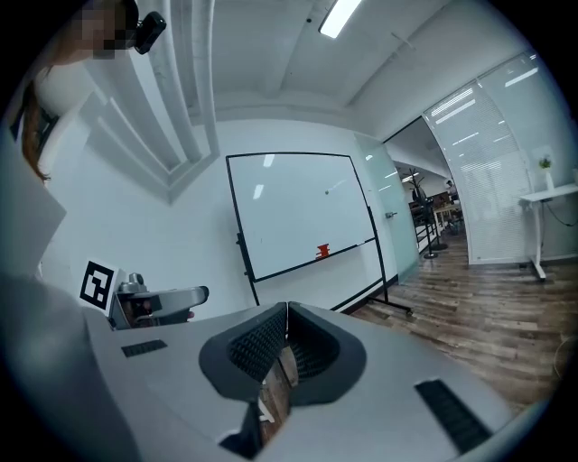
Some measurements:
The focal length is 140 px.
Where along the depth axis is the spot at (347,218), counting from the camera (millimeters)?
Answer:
Approx. 1143mm
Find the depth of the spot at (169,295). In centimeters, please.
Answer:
Approx. 13.4cm
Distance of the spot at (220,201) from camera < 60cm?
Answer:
No
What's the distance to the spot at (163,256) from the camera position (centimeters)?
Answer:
Approx. 93.4cm
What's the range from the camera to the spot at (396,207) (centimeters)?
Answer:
Approx. 178.6cm
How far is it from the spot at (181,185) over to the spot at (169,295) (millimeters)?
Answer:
Approx. 1359mm
